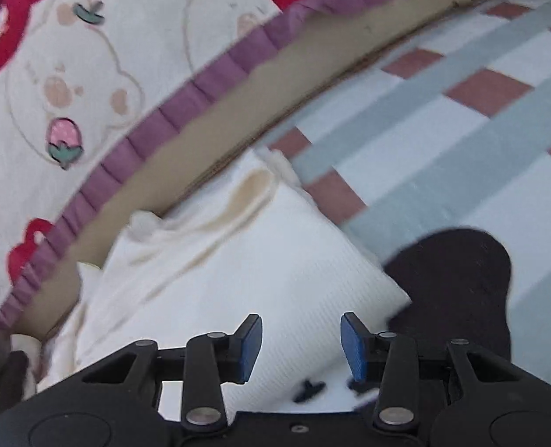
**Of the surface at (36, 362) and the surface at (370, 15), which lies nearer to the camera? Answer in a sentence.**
The surface at (370, 15) is nearer the lens.

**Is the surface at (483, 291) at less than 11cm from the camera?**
Nope

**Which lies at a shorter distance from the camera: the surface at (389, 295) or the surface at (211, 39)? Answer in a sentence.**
That's the surface at (389, 295).

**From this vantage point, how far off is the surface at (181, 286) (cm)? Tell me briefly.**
29.3cm from the camera.

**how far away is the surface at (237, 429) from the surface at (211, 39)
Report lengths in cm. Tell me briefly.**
Approximately 42.6cm.

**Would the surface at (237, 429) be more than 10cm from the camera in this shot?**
Nope

